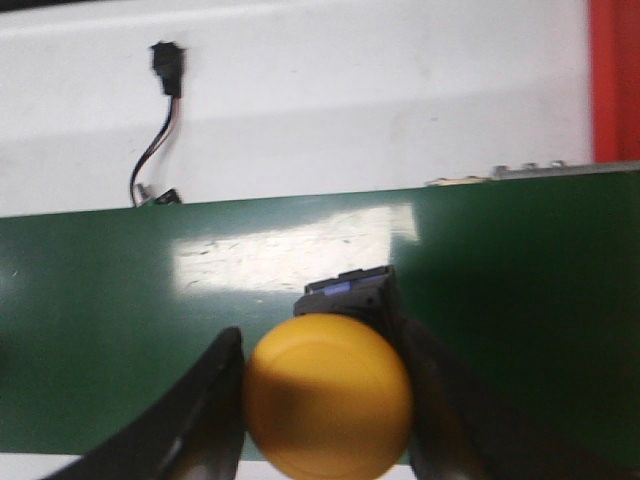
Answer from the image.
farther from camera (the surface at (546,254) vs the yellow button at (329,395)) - the surface at (546,254)
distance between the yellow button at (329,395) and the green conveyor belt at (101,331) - 251 millimeters
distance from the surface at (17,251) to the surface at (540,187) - 316 millimeters
